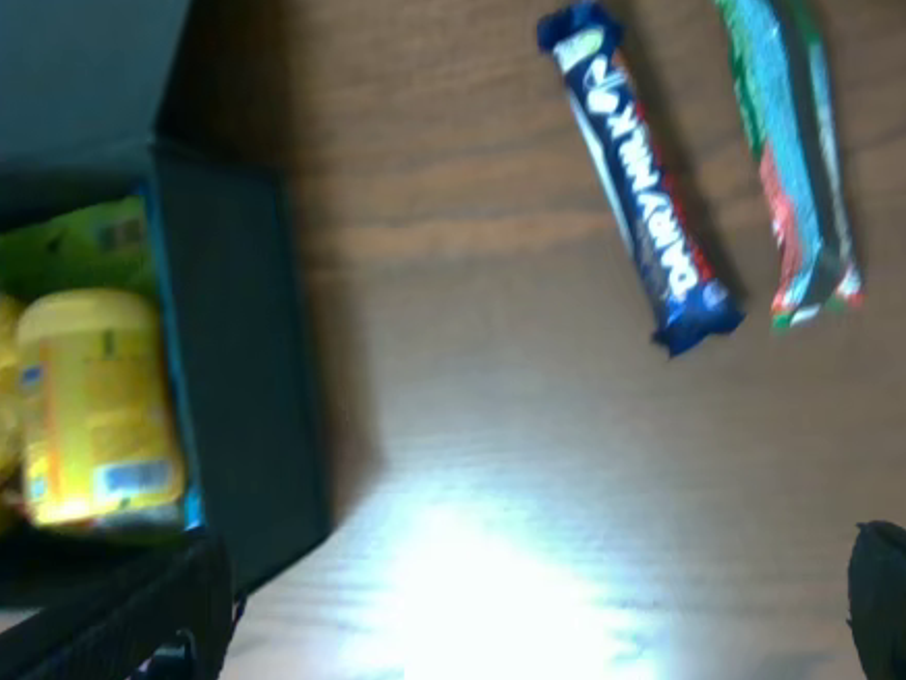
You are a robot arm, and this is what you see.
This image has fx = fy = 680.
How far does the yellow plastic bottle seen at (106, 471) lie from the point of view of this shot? 0.260 meters.
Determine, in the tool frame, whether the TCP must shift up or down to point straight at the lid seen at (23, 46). Up.
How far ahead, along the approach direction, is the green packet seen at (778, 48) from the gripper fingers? 0.190 meters.
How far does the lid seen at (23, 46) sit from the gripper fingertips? 0.335 meters.
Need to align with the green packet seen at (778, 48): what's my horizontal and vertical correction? Right: 0.088 meters; up: 0.064 meters.
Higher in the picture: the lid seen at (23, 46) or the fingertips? The lid seen at (23, 46).
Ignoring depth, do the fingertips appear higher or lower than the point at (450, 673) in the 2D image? Higher.
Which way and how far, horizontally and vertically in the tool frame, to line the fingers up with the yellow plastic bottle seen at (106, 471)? Left: 0.166 meters; down: 0.086 meters.
